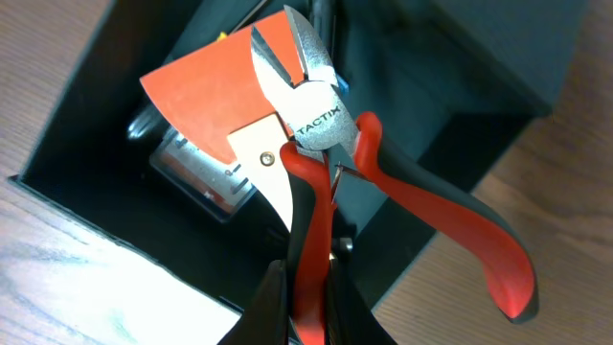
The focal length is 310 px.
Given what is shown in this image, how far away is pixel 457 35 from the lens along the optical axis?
0.492ft

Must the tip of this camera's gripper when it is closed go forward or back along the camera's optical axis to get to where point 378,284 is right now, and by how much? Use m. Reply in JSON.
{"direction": "forward", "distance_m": 0.091}

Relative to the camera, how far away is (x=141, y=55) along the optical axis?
0.179m

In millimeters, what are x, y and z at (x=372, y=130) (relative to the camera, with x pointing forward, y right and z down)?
(77, 17, -10)

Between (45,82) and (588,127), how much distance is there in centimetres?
41.1

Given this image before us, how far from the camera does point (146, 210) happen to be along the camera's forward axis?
19.0cm

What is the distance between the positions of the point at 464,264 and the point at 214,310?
0.216 m

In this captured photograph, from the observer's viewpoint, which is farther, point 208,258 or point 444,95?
point 444,95

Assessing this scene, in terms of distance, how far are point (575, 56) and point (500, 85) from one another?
0.137m

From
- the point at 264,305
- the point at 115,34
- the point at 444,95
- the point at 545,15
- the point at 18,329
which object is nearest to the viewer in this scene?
the point at 264,305

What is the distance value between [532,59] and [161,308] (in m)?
0.304

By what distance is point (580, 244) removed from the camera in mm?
272

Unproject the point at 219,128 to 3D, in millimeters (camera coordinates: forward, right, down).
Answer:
(192, -52, -26)

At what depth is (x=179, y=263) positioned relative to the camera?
6.72 inches

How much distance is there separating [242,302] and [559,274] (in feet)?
0.931

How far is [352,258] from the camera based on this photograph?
0.233 meters

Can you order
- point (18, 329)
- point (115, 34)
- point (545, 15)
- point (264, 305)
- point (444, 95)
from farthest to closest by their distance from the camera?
point (18, 329) > point (444, 95) > point (545, 15) > point (115, 34) > point (264, 305)

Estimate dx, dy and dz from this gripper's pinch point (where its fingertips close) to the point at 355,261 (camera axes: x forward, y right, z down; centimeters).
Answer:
(13.4, 3.8, 3.1)

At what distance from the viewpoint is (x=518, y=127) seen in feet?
0.538

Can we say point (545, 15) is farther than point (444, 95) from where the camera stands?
No

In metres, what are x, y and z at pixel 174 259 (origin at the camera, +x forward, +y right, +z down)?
(0.171, -0.071, 0.049)

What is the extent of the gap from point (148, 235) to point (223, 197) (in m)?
0.062

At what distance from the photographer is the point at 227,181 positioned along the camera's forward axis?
8.84 inches

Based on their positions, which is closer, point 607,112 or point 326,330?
point 326,330

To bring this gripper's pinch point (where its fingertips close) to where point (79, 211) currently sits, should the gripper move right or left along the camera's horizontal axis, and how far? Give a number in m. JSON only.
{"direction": "left", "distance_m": 0.111}

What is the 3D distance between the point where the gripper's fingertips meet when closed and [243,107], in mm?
126

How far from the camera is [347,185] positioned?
0.241 m
